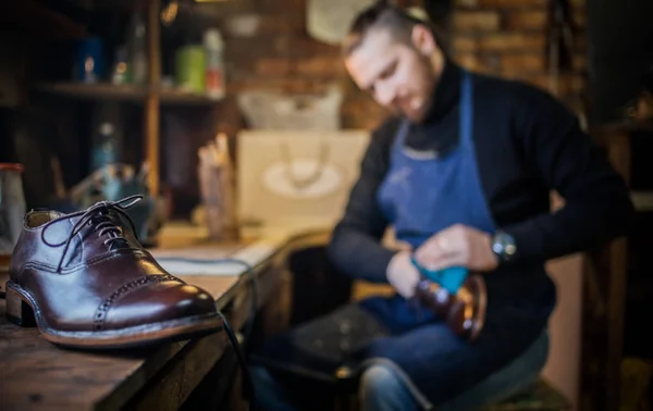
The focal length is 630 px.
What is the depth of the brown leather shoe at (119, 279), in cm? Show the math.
Edges: (5, 297), (212, 297)
Real size parallel to the image plane: about 23.7 cm
Size in pixels = 212 - 5 = 207 px
Depth = focal length * real size / size in pixels = 630 * 23.7 / 207 = 72.1 cm
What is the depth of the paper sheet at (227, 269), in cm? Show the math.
Edges: (159, 263), (275, 249)
Real size parallel to the image plane: about 26.1 cm
Size in pixels = sqrt((275 - 159)^2 + (263 - 249)^2) = 117 px
Depth = focal length * real size / size in pixels = 630 * 26.1 / 117 = 140.5 cm
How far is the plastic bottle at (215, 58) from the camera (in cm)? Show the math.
Edges: (212, 27), (216, 98)
Real size parallel to the image plane: about 28.7 cm
Size in pixels = sqrt((216 - 212)^2 + (98 - 27)^2) = 71 px
Depth = focal length * real size / size in pixels = 630 * 28.7 / 71 = 254.7 cm
